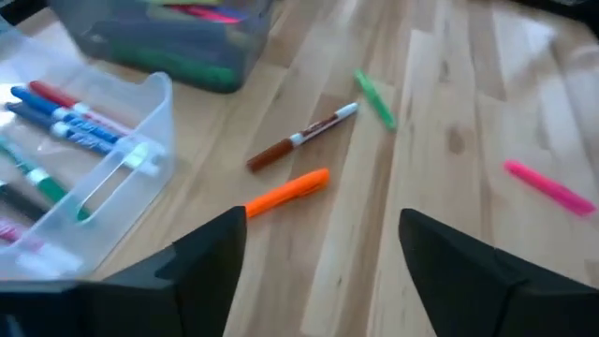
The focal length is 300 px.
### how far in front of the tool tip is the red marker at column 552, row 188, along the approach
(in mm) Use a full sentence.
The approach-axis offset between the TCP and the red marker at column 552, row 188 is 179 mm.

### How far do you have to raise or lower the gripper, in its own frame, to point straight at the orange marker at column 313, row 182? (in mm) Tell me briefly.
You'd move 40 mm down.

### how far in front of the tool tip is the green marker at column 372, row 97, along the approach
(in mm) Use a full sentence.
The approach-axis offset between the TCP and the green marker at column 372, row 97 is 245 mm.

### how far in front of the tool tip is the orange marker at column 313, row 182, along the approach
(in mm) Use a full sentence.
The approach-axis offset between the TCP and the orange marker at column 313, row 182 is 140 mm.

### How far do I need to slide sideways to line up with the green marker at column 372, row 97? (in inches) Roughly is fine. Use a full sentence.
Centering the tool tip on the green marker at column 372, row 97 calls for a sideways translation of 3 in to the right.

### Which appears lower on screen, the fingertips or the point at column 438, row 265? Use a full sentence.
The point at column 438, row 265 is lower in the image.

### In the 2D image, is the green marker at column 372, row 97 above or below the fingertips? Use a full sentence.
The green marker at column 372, row 97 appears above the fingertips in the 2D image.

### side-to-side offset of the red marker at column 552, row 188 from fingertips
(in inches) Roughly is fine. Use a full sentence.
Centering the tool tip on the red marker at column 552, row 188 calls for a sideways translation of 9 in to the right.

